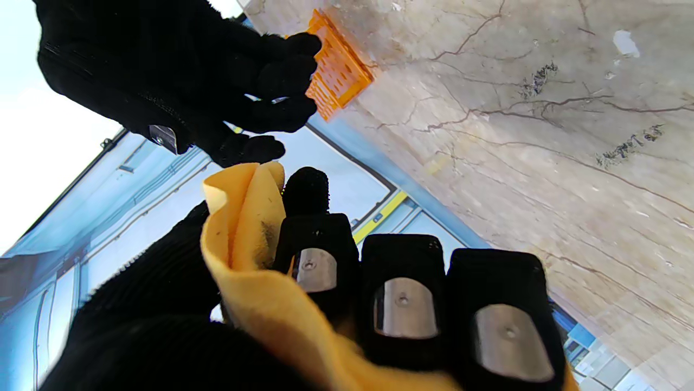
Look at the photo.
(1) Answer this for the image: point (642, 70) closer to the camera than point (413, 256)? Return a boolean.
Solution: False
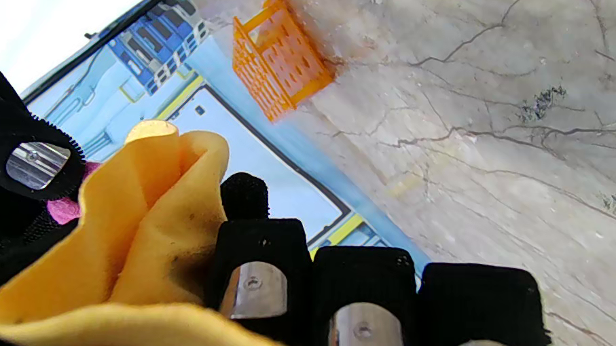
(2) Answer this for the image: point (539, 30) closer to the camera than point (173, 46)? Return a boolean.
Solution: True
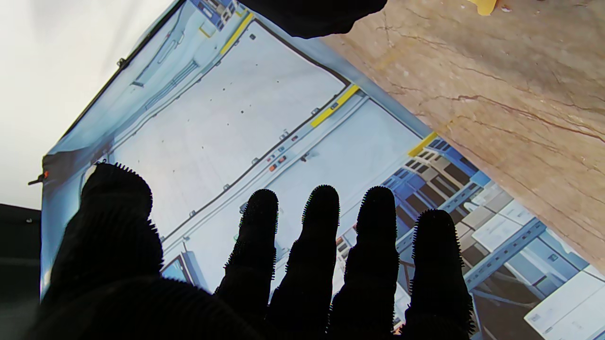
(3) Answer this for the image: point (304, 148) closer to the camera than point (451, 27)? Return a boolean.
Solution: False
